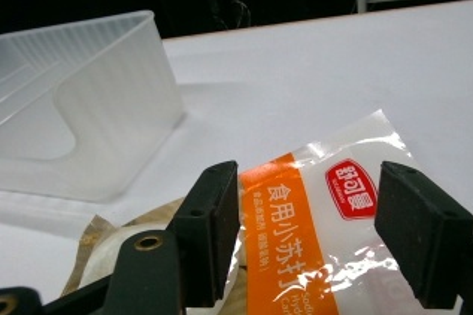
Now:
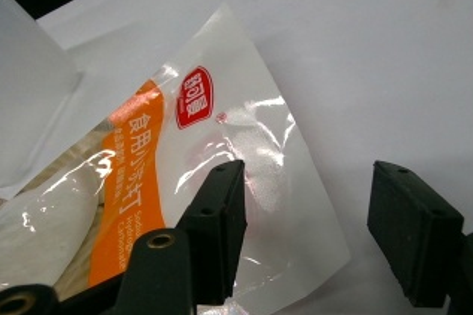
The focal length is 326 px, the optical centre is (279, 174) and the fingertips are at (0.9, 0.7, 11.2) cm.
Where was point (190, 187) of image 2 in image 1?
[367, 284]
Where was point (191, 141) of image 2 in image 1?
[362, 235]
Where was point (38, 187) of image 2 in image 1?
[153, 222]
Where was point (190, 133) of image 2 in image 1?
[358, 227]
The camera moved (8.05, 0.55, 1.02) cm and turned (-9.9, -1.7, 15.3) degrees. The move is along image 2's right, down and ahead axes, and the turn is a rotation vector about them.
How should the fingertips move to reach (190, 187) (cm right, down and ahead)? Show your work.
Match in image 1: (367, 284)
Lens distortion: small
With the camera's turn undone = (367, 284) rotated by (9.9, 1.7, -15.3) degrees = (392, 198)
Disparity in x = 392 - 190 = 202 px
Pixels from centre = 392 - 279 = 113 px
Depth = (focal length * move right - pixels from centre * move ahead) / disparity = (326 * 8.05 - 113 * 1.02) / 202 = (2624.3 - 115.26) / 202 = 2509.04 / 202 = 12.4 cm
Right of the camera = (x - centre x) * depth / focal length = (190 - 279) * 12.4 / 326 = -3.4 cm
Down from the camera = (y - centre y) * depth / focal length = (187 - 174) * 12.4 / 326 = 0.5 cm
From the fingertips = (right, down, depth) - fingertips = (-3.4, 0.5, 12.4) - (0.9, 0.7, 11.2) = (-4.3, -0.2, 1.2) cm
Between the fingers? maybe
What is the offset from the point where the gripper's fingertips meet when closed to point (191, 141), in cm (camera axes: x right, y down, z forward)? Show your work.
Match in image 1: (362, 235)
Lens distortion: small
With the camera's turn undone = (362, 235) rotated by (9.9, 1.7, -15.3) degrees = (377, 154)
Disparity in x = 377 - 191 = 186 px
Pixels from centre = 377 - 279 = 98 px
Depth = (focal length * move right - pixels from centre * move ahead) / disparity = (326 * 8.05 - 98 * 1.02) / 186 = (2624.3 - 99.96) / 186 = 2524.34 / 186 = 13.6 cm
Right of the camera = (x - centre x) * depth / focal length = (191 - 279) * 13.6 / 326 = -3.7 cm
Down from the camera = (y - centre y) * depth / focal length = (141 - 174) * 13.6 / 326 = -1.4 cm
From the fingertips = (right, down, depth) - fingertips = (-3.7, -1.4, 13.6) - (0.9, 0.7, 11.2) = (-4.6, -2.1, 2.4) cm
Between the fingers? no
